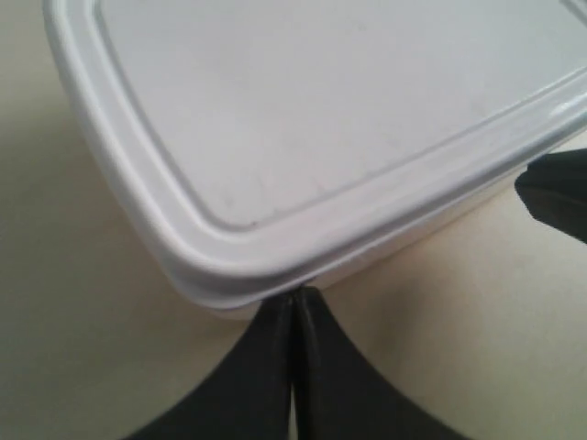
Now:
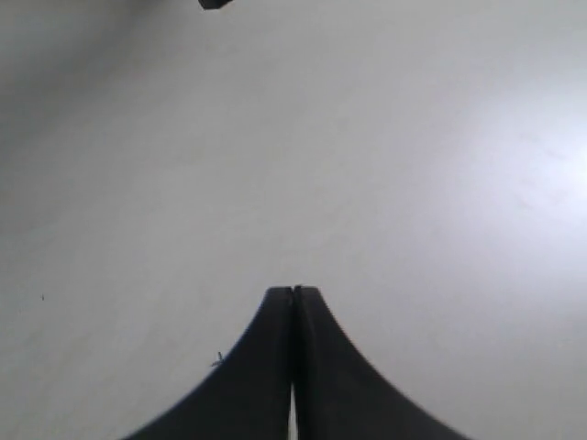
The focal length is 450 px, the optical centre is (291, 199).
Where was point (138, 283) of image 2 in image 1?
out of view
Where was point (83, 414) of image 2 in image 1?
out of view
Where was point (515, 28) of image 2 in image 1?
out of view
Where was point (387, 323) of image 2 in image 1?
out of view
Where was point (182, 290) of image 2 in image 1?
out of view
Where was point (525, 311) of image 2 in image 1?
out of view
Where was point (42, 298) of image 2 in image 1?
out of view
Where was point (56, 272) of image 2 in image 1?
out of view
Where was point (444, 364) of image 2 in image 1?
out of view
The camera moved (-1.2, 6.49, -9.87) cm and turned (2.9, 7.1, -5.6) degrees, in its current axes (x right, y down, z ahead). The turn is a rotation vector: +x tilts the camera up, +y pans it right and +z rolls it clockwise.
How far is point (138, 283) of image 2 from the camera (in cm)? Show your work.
In image 1: out of view, so can't triangulate
Estimated depth ≈ 21.1 cm
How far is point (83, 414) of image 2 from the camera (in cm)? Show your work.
In image 1: out of view, so can't triangulate
Estimated depth ≈ 18.1 cm
